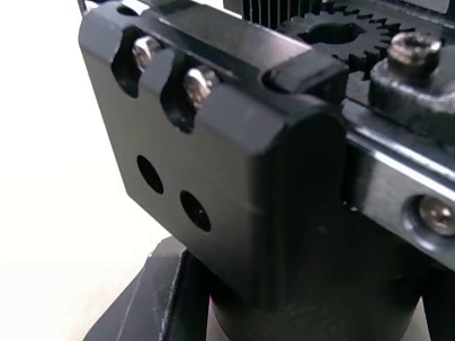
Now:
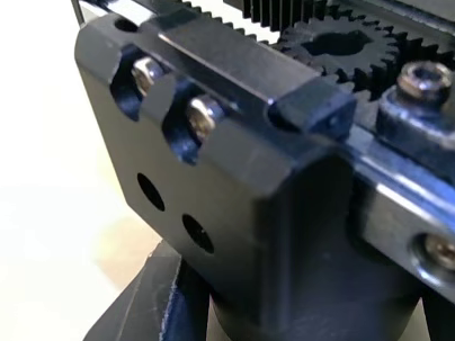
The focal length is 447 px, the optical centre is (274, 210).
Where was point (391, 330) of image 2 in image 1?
on the gripper
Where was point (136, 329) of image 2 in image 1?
on the gripper
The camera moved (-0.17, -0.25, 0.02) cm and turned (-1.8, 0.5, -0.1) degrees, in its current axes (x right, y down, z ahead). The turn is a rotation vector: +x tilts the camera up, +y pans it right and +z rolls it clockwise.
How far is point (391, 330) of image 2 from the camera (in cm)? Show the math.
In image 1: it moves with the camera, so can't triangulate
Depth by eye ≈ 8.1 cm
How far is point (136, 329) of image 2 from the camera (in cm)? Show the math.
In image 1: it moves with the camera, so can't triangulate
Depth by eye ≈ 6.3 cm
